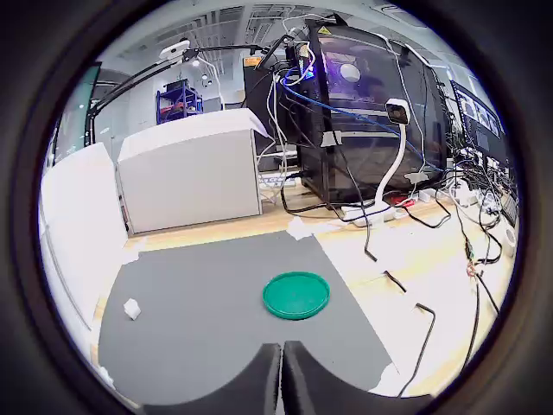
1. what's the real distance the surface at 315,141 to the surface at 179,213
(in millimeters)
Just about 345 millimeters.
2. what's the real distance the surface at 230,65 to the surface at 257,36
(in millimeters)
Just about 1024 millimeters.
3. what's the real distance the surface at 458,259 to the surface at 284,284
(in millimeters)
Just about 310 millimeters.
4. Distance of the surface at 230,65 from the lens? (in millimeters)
That's 4159 millimeters.
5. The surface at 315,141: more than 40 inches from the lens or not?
No.
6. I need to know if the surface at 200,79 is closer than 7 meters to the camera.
Yes.
